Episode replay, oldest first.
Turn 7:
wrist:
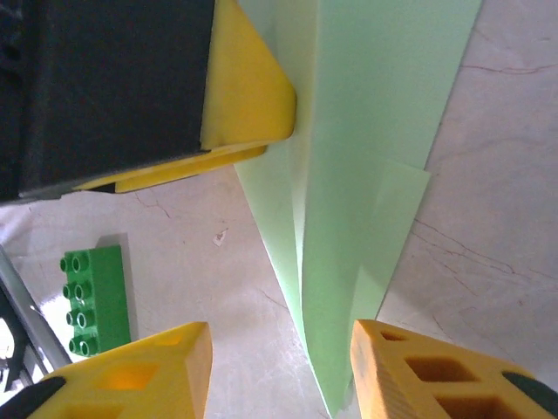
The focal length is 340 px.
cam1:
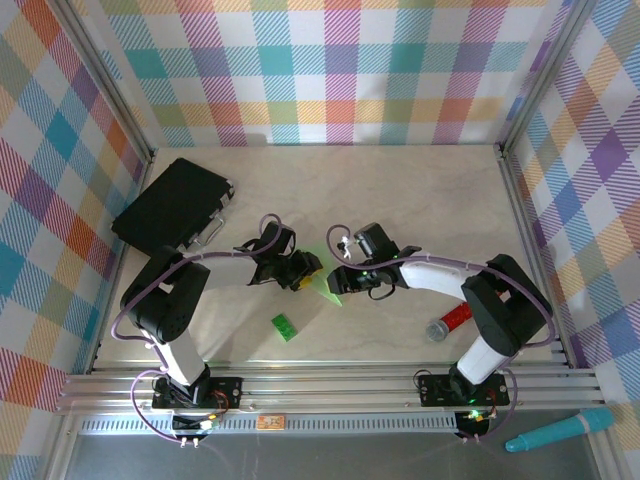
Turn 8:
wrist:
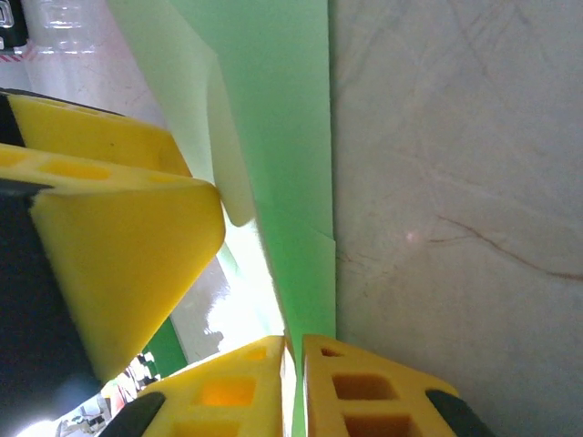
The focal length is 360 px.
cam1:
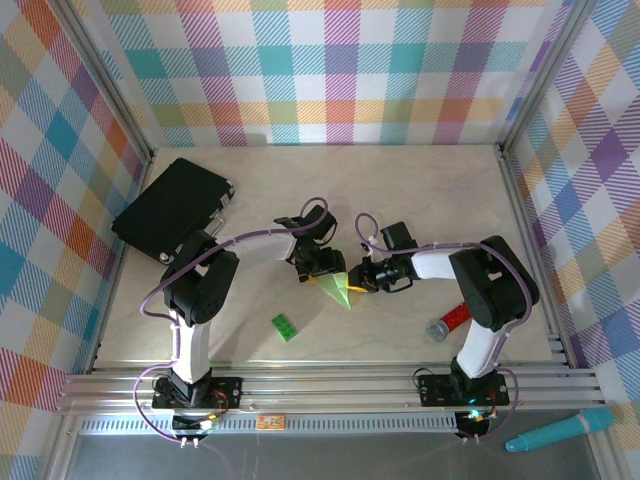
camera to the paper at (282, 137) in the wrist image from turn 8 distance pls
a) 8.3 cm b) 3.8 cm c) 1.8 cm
a)
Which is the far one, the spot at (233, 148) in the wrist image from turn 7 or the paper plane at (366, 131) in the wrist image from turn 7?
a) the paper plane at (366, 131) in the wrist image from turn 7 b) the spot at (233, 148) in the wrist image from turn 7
a)
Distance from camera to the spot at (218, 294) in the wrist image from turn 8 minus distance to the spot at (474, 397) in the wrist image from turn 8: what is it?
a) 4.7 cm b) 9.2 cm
b)
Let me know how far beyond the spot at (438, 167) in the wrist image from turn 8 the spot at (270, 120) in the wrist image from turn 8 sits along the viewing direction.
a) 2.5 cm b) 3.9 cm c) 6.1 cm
a)
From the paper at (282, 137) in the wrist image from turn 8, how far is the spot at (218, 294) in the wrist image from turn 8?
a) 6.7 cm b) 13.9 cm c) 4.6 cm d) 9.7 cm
d)
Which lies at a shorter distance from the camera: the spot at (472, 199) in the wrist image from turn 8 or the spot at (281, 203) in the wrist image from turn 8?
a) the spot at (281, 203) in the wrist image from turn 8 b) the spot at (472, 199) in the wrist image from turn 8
b)
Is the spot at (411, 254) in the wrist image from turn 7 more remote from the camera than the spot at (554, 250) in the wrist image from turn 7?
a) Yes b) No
a)
